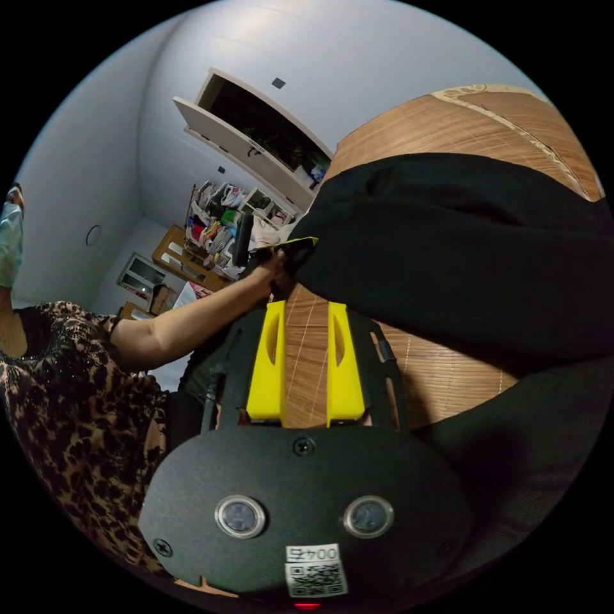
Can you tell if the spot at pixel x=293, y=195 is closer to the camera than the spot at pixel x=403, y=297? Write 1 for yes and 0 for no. 0
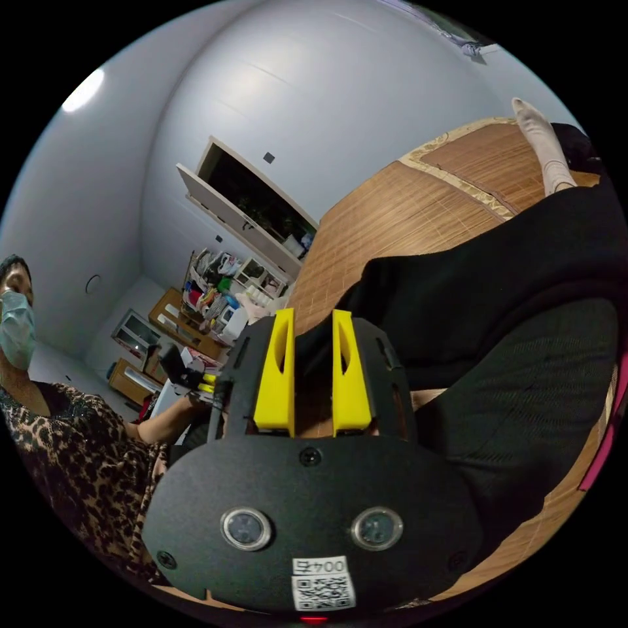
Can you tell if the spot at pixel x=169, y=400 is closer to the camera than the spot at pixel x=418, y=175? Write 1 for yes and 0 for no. 0
